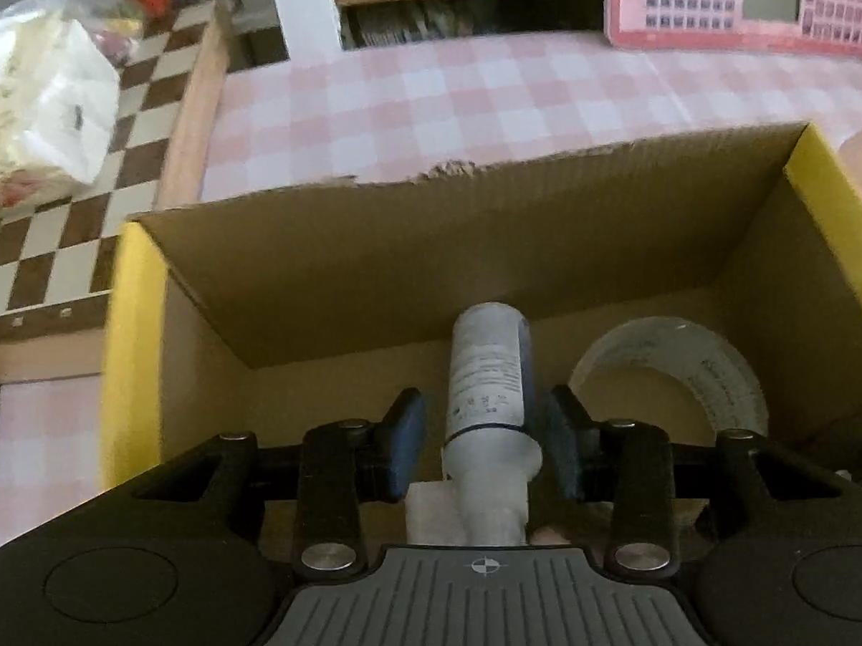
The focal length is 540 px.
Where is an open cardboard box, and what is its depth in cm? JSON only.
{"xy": [458, 235], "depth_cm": 17.6}
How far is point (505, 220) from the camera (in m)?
0.174
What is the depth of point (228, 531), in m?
0.061
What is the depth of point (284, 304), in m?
0.189
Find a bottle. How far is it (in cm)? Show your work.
Pixel: (490, 372)
Edge pixels: (446, 424), (526, 424)
Size in pixels = 526 - 446 = 80 px
True size ≈ 2.7 cm
Distance from the camera = focal length · true size / size in pixels = 540 · 2.7 / 80 = 18.2 cm
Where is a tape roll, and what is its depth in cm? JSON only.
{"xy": [673, 372], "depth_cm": 23.1}
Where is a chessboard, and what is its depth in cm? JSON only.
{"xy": [99, 185], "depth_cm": 22.9}
